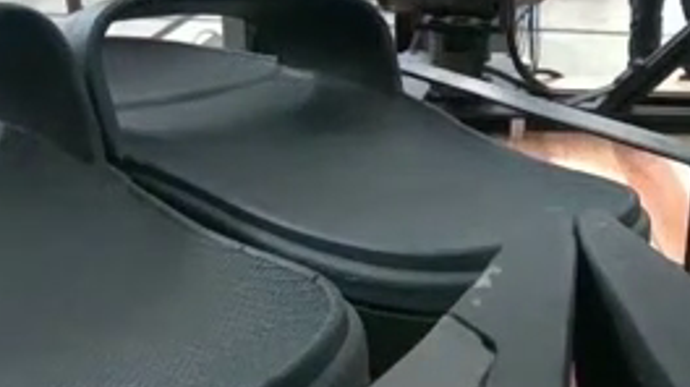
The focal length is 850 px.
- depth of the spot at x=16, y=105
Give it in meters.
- Roughly 0.246 m.
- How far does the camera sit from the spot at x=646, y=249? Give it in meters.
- Approximately 0.087 m.
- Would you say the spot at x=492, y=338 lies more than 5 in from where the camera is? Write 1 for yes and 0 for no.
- 0
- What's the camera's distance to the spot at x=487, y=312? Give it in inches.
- About 2.9 in from the camera.
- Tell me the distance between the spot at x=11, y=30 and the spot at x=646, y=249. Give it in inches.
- Best guess: 7.3 in.
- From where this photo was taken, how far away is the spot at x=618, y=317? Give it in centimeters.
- Looks like 7.6 cm.
